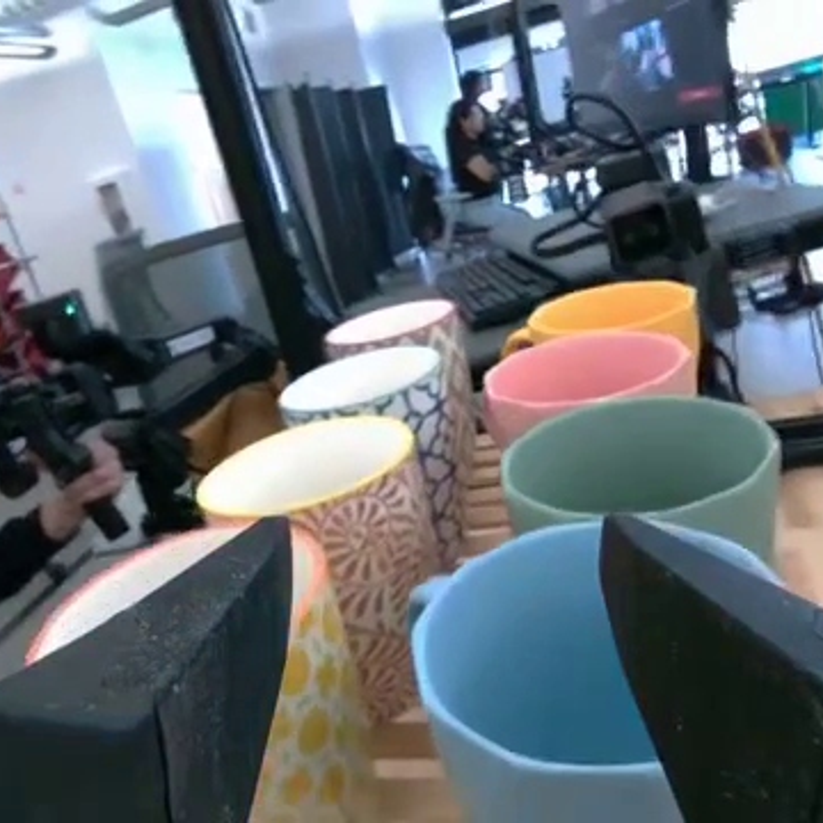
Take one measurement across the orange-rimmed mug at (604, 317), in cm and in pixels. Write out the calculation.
True span: about 9.3 cm
Endpoints: (528, 319), (695, 315)
Apparent span = sqrt((695 - 528)^2 + (319 - 315)^2) = 167 px
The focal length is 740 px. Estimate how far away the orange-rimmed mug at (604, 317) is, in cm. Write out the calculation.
Depth = focal length * true span / apparent span = 740 * 9.3 / 167 = 41.2 cm
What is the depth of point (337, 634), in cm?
20.8
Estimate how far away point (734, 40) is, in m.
0.980
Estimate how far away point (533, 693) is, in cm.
21.4
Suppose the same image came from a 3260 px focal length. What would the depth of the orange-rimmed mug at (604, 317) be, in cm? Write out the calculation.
Depth = focal length * true span / apparent span = 3260 * 9.3 / 167 = 181.5 cm
